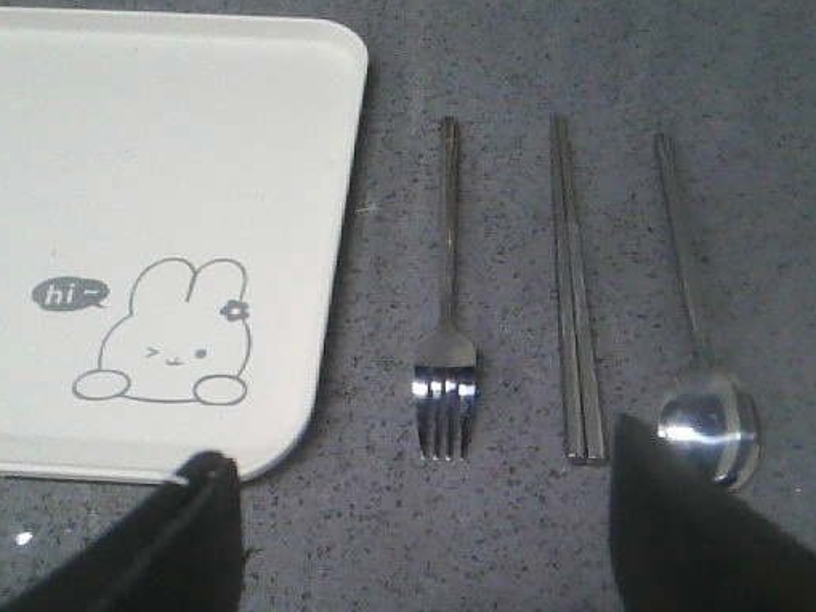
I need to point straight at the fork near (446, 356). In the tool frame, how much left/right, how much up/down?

8 millimeters to the right, 66 millimeters down

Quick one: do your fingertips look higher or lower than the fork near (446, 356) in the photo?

Lower

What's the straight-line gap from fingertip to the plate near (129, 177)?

309 millimeters

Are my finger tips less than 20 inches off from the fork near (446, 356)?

Yes

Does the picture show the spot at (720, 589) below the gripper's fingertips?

Yes

